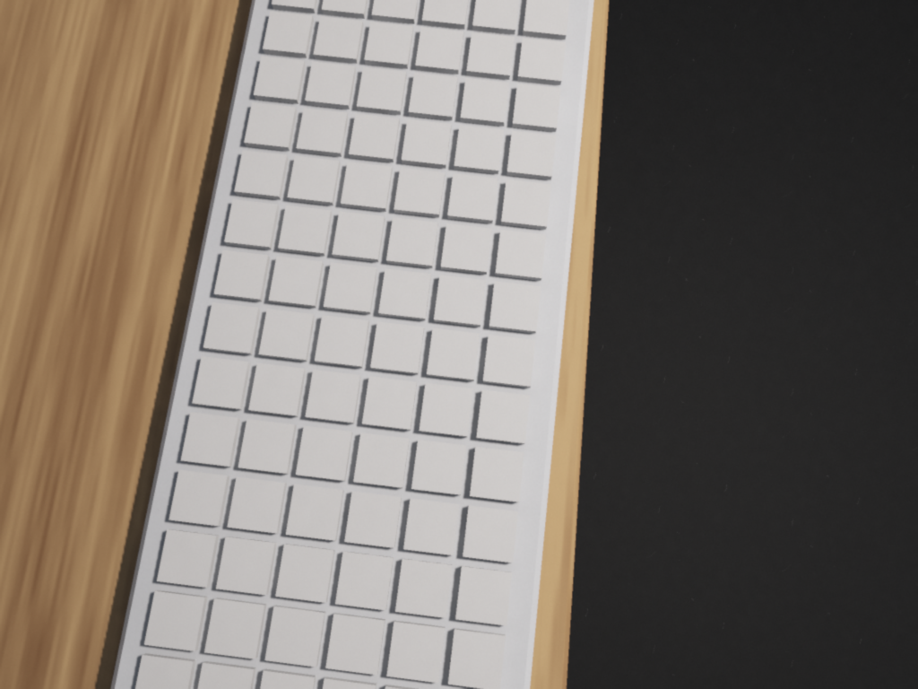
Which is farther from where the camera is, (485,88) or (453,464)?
(485,88)

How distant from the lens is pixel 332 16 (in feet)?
0.95

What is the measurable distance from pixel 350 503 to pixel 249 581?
3.9 cm

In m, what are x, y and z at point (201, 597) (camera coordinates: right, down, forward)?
(-0.081, 0.080, 0.242)

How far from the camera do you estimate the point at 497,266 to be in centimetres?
26.6

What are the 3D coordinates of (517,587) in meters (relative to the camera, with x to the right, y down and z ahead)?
(0.019, 0.077, 0.245)

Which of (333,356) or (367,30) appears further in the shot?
(367,30)

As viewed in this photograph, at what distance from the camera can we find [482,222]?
0.27 m

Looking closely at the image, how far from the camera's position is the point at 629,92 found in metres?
1.21

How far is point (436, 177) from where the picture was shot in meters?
0.27

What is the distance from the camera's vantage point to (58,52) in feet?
1.00

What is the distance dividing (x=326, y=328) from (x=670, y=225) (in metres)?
0.99

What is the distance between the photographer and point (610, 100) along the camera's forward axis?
1210 millimetres

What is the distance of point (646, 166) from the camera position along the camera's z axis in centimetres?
118.5

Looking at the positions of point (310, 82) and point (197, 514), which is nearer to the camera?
point (197, 514)

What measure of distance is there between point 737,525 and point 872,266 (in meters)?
0.44

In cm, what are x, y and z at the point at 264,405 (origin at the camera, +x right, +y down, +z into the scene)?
(-6.5, 2.0, 25.5)

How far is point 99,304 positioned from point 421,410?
126mm

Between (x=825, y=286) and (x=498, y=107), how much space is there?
3.319 feet

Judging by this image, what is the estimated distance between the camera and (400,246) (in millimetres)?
267

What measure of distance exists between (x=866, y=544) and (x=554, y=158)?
1002mm
